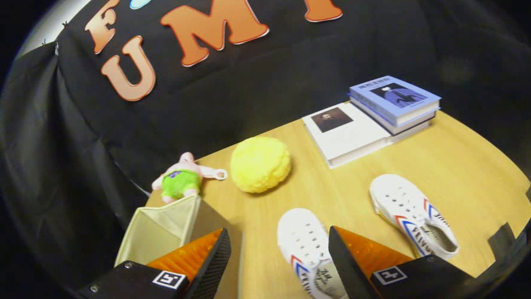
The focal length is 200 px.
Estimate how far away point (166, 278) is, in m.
0.061
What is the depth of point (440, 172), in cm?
31.5
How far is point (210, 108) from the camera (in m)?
0.746
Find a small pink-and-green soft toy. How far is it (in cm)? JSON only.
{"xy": [178, 184], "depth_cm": 52.4}
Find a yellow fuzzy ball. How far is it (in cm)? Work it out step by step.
Position in the image: (261, 159)
Edge pixels: (229, 166), (290, 162)
Span in the image = sqrt((290 - 229)^2 + (166 - 162)^2) = 61 px
True span: about 14.5 cm
Distance = focal length * true span / span in the image = 200 * 14.5 / 61 = 47.5 cm
